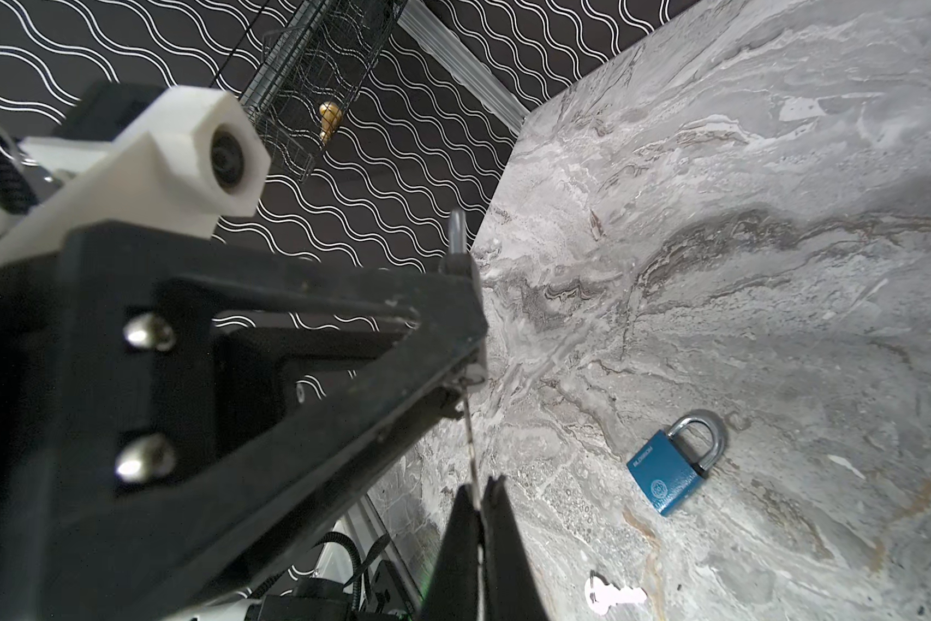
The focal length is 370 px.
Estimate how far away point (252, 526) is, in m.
0.060
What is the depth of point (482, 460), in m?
0.395
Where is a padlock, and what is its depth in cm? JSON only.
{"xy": [668, 475], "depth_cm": 23.3}
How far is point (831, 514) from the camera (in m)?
0.181
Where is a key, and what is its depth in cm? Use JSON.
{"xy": [606, 596], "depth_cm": 24.3}
